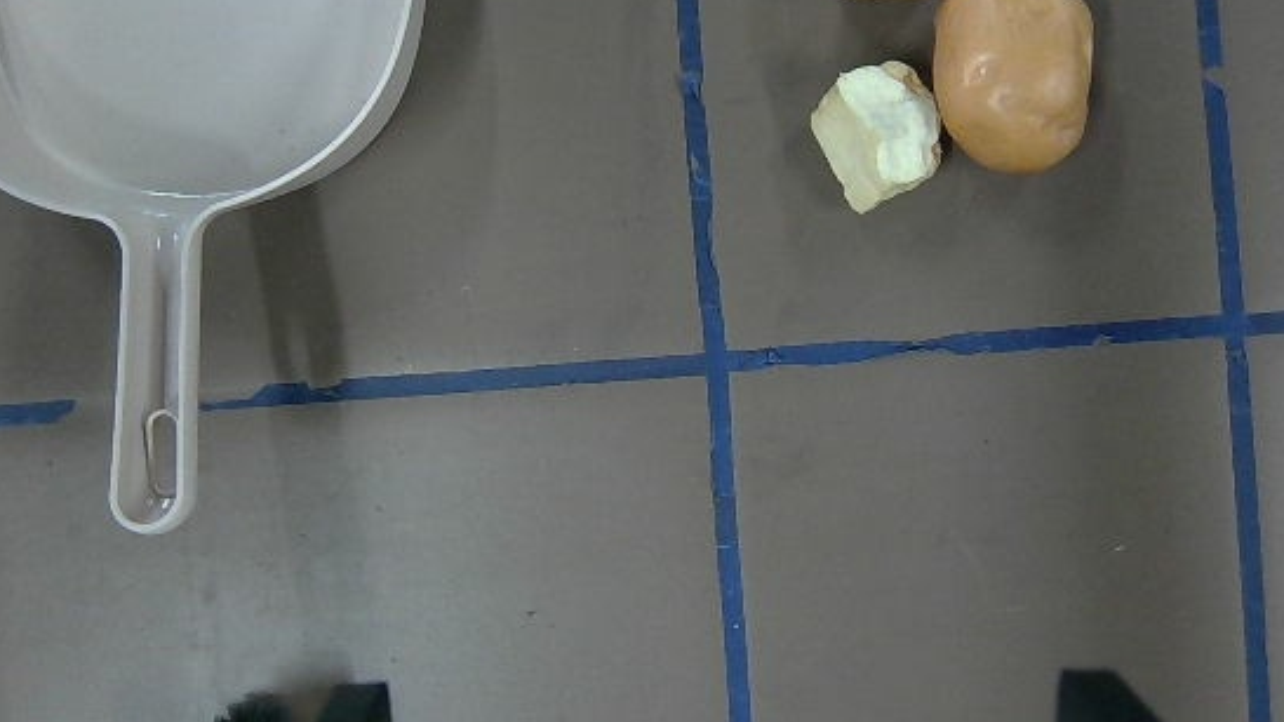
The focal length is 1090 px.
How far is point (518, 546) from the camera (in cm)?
50.5
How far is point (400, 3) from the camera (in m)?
0.50
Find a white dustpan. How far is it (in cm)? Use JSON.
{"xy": [156, 55], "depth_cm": 50.9}
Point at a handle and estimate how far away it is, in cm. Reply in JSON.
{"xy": [151, 490], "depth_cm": 43.4}
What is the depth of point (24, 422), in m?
0.51
